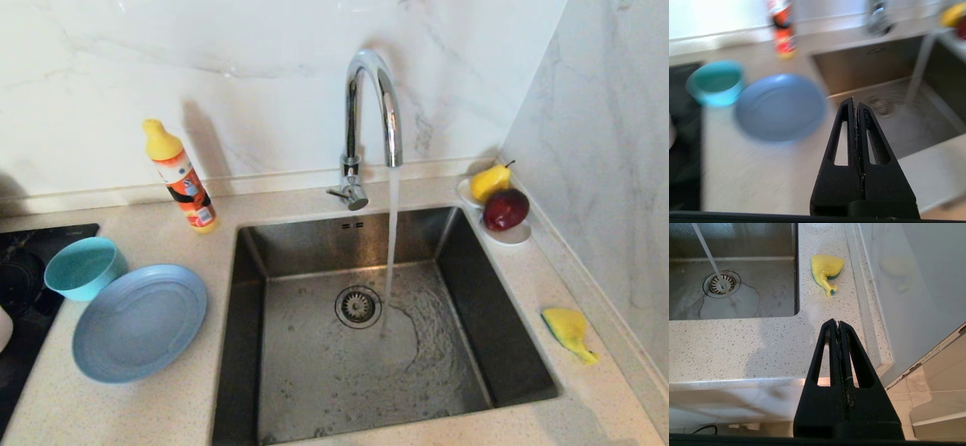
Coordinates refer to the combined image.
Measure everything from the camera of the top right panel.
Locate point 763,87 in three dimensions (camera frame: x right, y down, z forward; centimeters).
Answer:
(-13.8, -6.1, 53.7)

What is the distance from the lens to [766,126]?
468mm

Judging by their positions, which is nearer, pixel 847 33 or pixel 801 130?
pixel 801 130

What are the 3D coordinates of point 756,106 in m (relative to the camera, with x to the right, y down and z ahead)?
(-0.145, -0.012, 0.506)

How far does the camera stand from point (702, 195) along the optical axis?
0.372m

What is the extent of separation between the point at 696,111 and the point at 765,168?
0.787 feet

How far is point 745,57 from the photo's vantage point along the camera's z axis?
639 mm

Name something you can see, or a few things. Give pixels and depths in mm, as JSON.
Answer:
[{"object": "plate", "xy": [780, 107], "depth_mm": 510}]

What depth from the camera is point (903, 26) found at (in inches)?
29.84

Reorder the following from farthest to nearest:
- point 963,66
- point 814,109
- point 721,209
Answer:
point 963,66 > point 814,109 > point 721,209

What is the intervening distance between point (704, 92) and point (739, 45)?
23.4 centimetres

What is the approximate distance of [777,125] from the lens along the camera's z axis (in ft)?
1.546

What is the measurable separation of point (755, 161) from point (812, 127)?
13.5 cm

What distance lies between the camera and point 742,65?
0.613 m

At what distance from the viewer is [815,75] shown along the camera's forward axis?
1.914 ft

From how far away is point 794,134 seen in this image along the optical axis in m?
0.442

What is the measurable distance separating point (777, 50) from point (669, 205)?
18.87 inches

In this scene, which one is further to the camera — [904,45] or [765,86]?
[904,45]
